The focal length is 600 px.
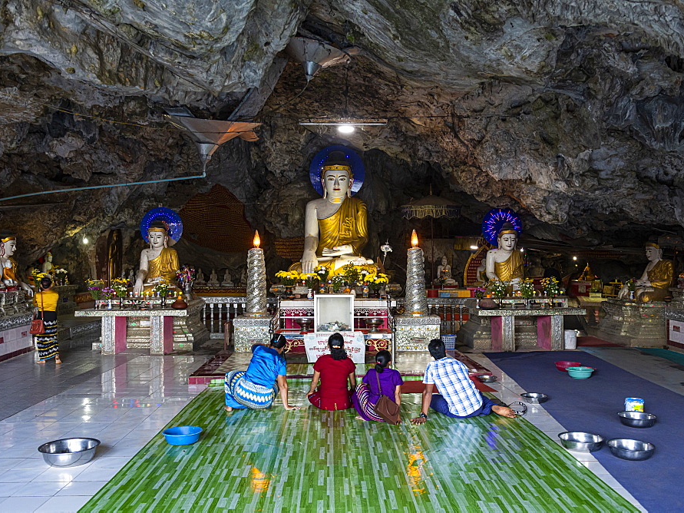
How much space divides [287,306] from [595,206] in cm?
717

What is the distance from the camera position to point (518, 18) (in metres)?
6.80

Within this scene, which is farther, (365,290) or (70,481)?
(365,290)

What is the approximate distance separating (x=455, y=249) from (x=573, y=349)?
878 centimetres

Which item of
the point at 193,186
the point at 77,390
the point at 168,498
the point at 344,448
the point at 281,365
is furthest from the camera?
the point at 193,186

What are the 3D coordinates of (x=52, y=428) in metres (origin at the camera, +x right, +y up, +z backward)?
(-2.98, -1.78, -6.15)

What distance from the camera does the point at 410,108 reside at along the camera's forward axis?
1170 cm

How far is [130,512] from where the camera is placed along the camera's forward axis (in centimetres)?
411

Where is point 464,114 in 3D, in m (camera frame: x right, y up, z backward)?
(2.25, 2.62, -10.98)

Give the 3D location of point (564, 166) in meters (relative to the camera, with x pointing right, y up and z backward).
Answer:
(3.99, 1.62, -10.68)

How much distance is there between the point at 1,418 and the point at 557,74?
822 cm

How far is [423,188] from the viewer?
18.9 meters

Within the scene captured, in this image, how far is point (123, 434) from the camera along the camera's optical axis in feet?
19.4

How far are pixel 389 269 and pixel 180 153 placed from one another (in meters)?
8.20

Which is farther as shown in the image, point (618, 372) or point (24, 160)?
point (24, 160)

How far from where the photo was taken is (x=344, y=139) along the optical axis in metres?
14.5

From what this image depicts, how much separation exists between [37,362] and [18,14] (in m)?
5.87

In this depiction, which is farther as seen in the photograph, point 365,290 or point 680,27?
point 365,290

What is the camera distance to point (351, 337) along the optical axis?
893 centimetres

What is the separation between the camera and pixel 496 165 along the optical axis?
38.4 ft

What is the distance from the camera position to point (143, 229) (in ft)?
44.2

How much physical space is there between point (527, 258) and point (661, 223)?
8.30 m

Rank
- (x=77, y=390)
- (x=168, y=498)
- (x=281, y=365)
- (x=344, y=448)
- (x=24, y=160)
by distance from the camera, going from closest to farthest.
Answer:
(x=168, y=498), (x=344, y=448), (x=281, y=365), (x=77, y=390), (x=24, y=160)
